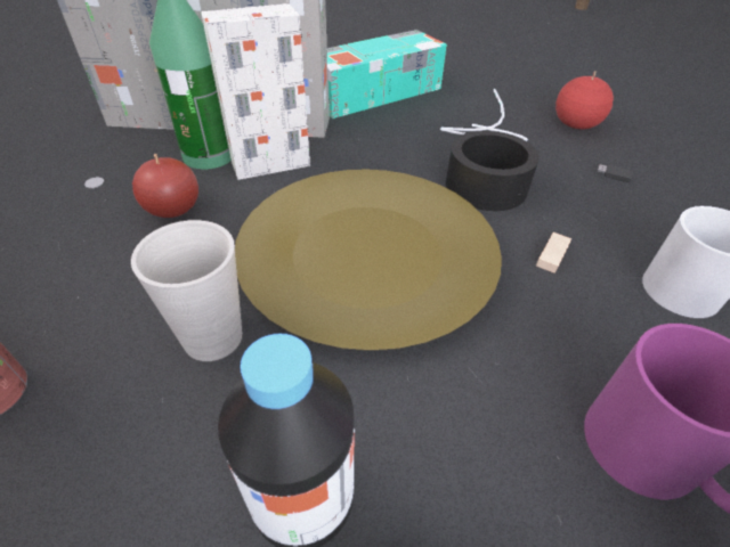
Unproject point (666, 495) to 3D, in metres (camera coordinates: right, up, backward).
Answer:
(0.199, -0.147, -0.310)

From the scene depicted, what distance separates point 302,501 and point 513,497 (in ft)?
0.52

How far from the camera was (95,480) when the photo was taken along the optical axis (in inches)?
12.45

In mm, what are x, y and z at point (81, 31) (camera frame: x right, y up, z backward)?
(-342, 293, -566)

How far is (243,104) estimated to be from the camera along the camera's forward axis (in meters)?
0.51

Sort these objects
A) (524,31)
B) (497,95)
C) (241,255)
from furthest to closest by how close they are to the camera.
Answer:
(524,31) → (497,95) → (241,255)

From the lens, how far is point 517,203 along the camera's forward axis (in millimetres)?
538

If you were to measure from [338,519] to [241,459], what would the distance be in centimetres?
9.7

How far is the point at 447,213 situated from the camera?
511 millimetres

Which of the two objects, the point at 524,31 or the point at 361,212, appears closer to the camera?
the point at 361,212

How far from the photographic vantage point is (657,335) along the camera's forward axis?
1.013 feet

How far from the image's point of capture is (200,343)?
363mm

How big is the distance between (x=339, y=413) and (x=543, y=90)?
0.72 m

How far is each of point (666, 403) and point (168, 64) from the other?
1.747 feet

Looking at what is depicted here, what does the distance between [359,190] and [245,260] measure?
6.50 inches

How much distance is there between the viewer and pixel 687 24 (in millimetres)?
1025

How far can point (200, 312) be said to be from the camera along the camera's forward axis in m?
0.33

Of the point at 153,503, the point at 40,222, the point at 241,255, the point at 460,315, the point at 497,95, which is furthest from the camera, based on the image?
the point at 497,95

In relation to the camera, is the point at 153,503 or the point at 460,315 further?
the point at 460,315

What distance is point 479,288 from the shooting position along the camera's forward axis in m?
0.43

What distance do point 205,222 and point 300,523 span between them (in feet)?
0.72

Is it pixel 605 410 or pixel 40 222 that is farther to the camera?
pixel 40 222

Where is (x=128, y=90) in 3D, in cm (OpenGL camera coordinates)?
(-31.1, 24.1, -61.5)
